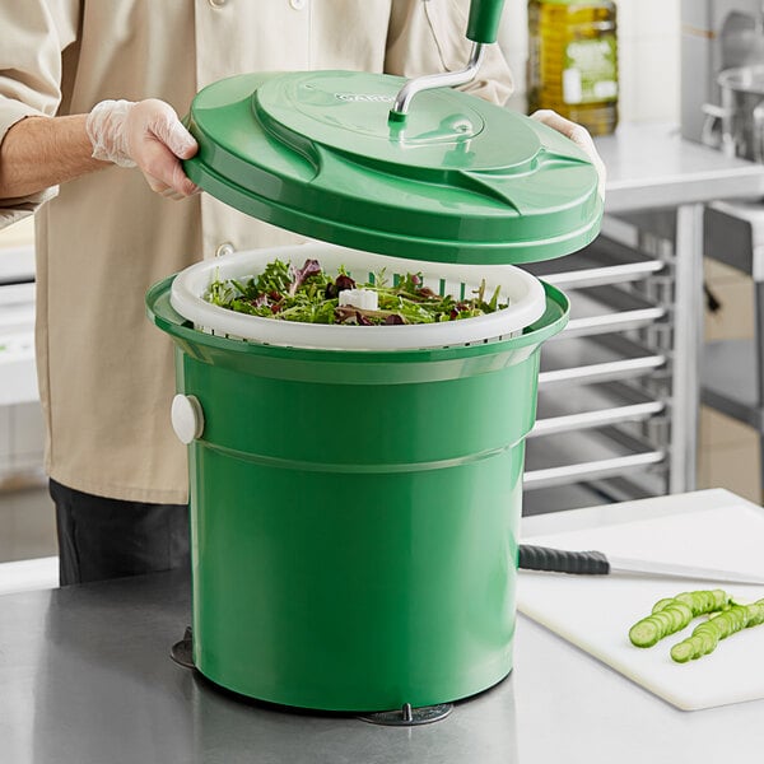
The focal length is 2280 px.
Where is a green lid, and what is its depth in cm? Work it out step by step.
Location: (391, 167)
Endpoints: (189, 125), (601, 209)
Size in the image = sqrt((601 - 189)**2 + (209 - 125)**2) = 420 px
True size ~ 40.1 cm
Depth = focal length * true size / size in the image = 2280 * 40.1 / 420 = 217.7 cm
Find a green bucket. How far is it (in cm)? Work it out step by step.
Location: (357, 515)
Endpoints: (349, 709), (360, 354)
Size in the image = sqrt((360 - 349)**2 + (709 - 354)**2) = 355 px
True size ~ 34.9 cm
Depth = focal length * true size / size in the image = 2280 * 34.9 / 355 = 224.1 cm
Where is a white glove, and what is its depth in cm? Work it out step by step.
Location: (144, 141)
Endpoints: (94, 106), (198, 187)
Size in the image = sqrt((198 - 94)**2 + (187 - 106)**2) = 132 px
True size ~ 13.4 cm
Depth = focal length * true size / size in the image = 2280 * 13.4 / 132 = 231.5 cm
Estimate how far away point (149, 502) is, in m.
2.916
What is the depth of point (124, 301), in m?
2.899
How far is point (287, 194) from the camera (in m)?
2.131
